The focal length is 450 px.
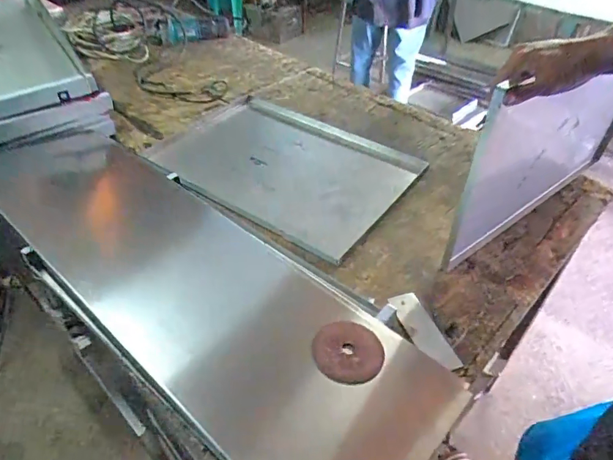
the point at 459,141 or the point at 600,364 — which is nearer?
the point at 459,141

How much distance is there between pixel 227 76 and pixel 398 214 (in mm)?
707

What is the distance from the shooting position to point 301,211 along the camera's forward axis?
0.844 m

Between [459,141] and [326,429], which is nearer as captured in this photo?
[459,141]

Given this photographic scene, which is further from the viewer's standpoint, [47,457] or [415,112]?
[47,457]

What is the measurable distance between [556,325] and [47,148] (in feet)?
5.556

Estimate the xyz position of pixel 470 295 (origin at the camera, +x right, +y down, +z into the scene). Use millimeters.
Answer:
(257, 103, 712)

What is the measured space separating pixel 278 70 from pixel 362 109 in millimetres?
335

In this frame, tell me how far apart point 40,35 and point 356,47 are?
1.570 m

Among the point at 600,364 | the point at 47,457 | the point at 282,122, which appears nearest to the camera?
the point at 282,122

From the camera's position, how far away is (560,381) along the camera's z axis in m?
1.514

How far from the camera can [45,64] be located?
1.149 metres

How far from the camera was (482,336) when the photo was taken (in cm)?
64.9

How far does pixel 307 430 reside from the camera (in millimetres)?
1556

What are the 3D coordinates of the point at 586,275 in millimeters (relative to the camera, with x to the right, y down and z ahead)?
(1095, 178, 1771)

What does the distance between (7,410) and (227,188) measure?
108.7cm

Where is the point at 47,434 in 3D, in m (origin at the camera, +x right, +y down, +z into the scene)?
(-0.779, 0.615, 1.364)

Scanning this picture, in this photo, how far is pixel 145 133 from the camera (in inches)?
42.42

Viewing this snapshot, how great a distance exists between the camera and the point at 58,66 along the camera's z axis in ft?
3.788

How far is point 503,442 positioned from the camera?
4.488 feet

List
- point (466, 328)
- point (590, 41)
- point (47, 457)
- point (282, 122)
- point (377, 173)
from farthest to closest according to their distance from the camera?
point (47, 457) > point (282, 122) > point (377, 173) > point (466, 328) > point (590, 41)

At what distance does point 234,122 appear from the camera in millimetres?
1112

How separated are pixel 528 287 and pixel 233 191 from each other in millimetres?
542
